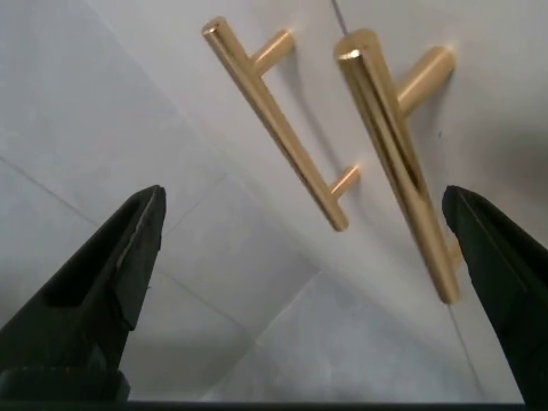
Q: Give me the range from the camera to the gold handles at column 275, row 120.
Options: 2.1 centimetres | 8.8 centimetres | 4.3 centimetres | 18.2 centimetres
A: 18.2 centimetres
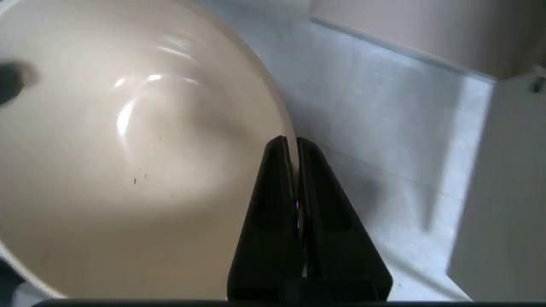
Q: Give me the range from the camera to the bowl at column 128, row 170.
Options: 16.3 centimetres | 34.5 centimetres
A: 16.3 centimetres
